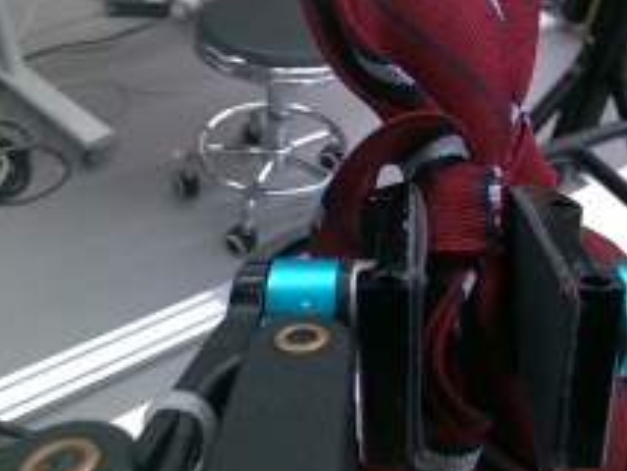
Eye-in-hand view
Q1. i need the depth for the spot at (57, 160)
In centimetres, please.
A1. The spot at (57, 160) sits about 150.5 centimetres away.

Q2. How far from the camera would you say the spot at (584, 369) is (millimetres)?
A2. About 75 millimetres.

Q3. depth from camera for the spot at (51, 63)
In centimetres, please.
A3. Somewhere near 180.4 centimetres.

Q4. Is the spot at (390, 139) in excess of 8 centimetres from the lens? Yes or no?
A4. yes

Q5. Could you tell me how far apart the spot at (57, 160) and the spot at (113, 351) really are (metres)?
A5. ~0.561 metres

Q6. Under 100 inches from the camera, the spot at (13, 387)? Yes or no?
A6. yes

